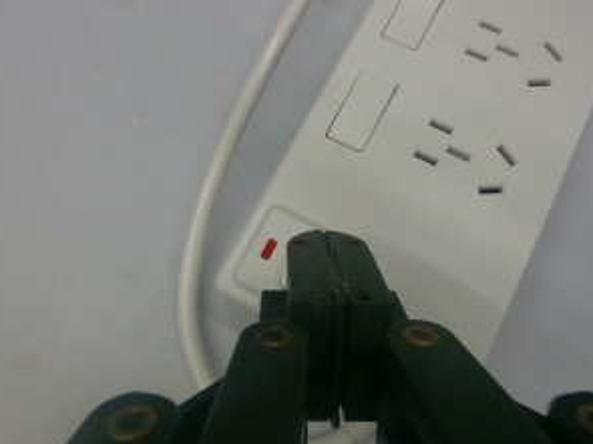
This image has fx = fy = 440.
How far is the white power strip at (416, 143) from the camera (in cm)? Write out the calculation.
Actual size ≈ 8.3 cm
Edge pixels: (315, 101), (551, 200)
Size in pixels = √((551 - 315)² + (200 - 101)²) = 256 px
Distance = focal length · actual size / size in pixels = 440 · 8.3 / 256 = 14.3 cm
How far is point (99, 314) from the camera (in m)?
0.161
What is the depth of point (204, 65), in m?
0.183
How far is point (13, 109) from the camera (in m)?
0.182
